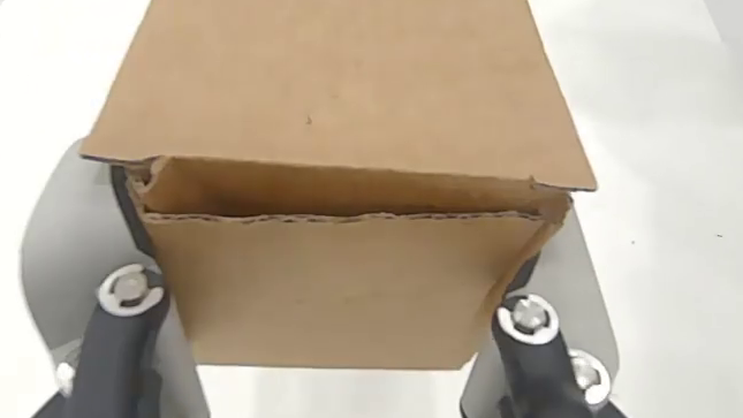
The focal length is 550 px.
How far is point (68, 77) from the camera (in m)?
0.412
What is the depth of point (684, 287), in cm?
29.9
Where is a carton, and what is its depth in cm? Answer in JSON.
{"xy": [340, 71], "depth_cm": 10.1}
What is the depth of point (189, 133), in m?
0.089
